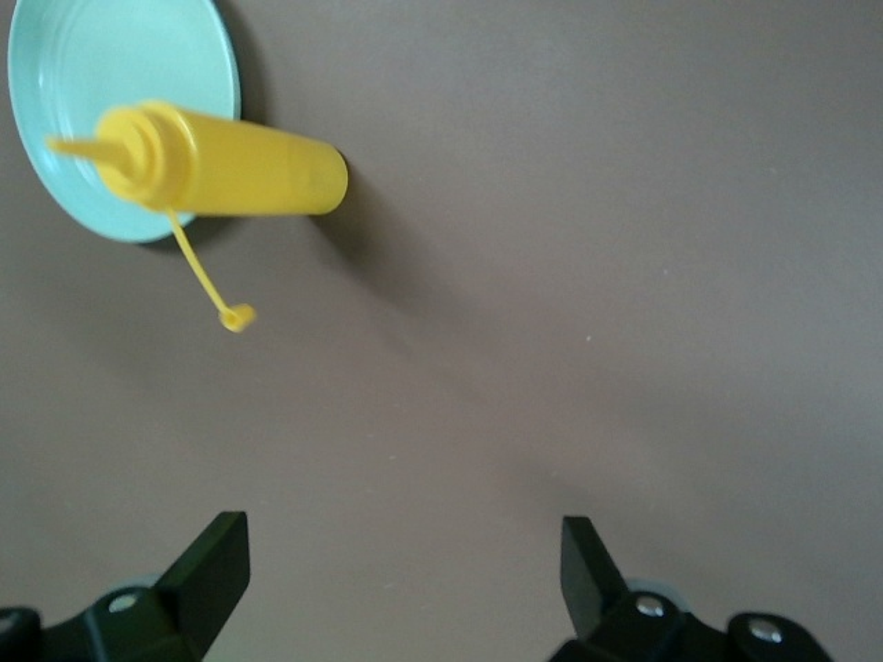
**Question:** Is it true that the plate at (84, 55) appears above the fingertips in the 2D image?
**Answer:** yes

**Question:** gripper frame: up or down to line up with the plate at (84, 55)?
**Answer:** up

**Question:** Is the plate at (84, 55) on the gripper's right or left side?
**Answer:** left

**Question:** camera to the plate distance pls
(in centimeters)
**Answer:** 38.5

